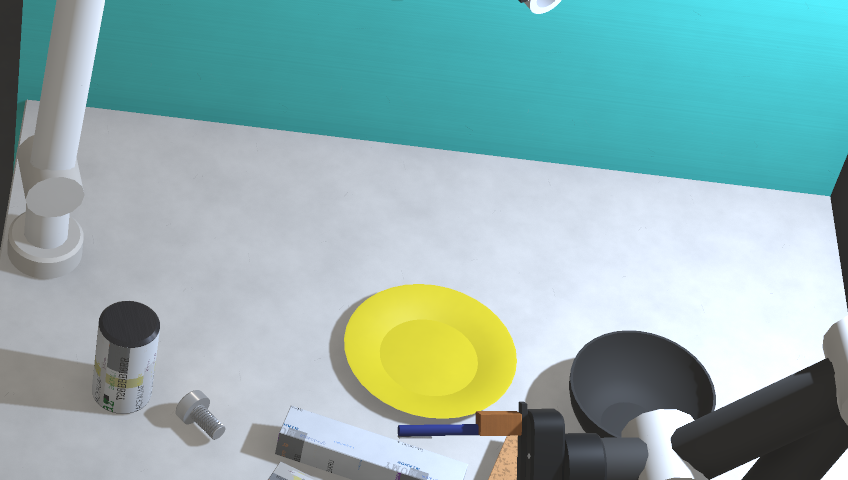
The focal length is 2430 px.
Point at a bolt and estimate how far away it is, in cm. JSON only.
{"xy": [199, 413], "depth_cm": 266.8}
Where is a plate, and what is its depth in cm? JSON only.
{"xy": [430, 351], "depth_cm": 281.5}
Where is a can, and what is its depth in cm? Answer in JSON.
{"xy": [125, 357], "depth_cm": 261.0}
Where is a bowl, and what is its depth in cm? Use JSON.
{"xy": [635, 381], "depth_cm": 281.9}
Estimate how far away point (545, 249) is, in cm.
296.2
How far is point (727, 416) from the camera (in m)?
2.386
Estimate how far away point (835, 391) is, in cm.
233.0
